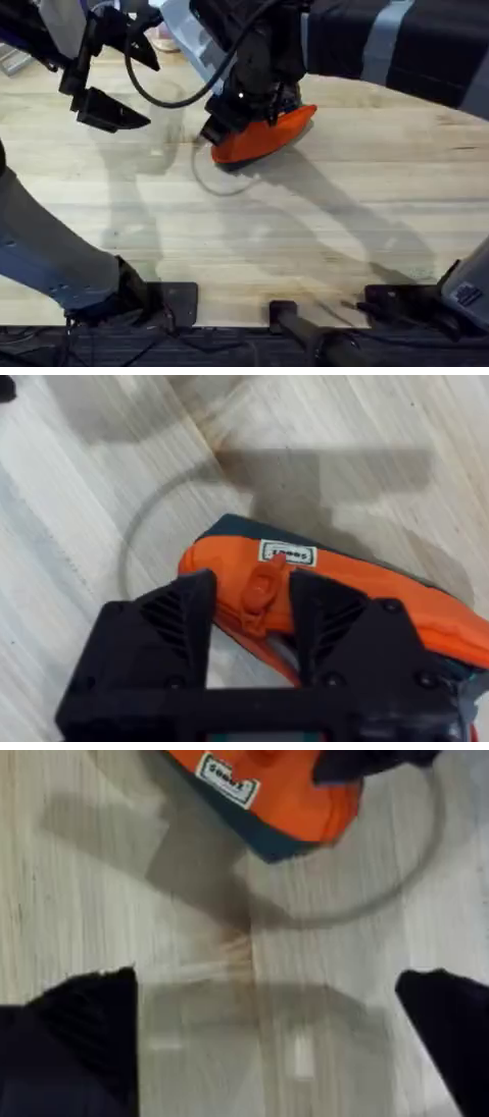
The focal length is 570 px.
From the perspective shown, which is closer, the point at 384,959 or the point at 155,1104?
the point at 155,1104

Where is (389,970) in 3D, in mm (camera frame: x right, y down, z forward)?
(85, 22, 363)

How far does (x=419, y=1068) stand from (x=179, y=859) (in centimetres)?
19.0

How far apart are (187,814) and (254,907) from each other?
74 millimetres

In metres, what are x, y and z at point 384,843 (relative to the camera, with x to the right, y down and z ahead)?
(0.084, -0.055, 0.374)

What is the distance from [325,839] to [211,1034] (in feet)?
0.43

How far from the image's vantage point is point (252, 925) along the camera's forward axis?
1.182 feet

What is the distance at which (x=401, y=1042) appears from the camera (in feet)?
1.17

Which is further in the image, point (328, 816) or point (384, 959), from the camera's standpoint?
point (384, 959)

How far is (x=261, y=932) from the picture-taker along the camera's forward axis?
36.0 cm

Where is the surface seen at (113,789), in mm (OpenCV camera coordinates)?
(-85, -94, 366)

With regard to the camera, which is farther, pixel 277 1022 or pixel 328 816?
pixel 277 1022

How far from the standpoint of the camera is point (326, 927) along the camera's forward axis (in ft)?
1.19

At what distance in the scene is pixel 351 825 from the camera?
14.73 inches

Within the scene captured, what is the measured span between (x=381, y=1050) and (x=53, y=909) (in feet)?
0.71

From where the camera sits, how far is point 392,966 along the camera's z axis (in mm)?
363

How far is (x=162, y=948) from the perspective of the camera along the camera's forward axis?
354 millimetres

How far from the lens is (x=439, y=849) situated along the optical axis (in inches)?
14.81

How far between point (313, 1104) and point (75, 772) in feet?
0.84

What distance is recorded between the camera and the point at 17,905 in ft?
1.15

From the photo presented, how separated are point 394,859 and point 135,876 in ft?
0.52
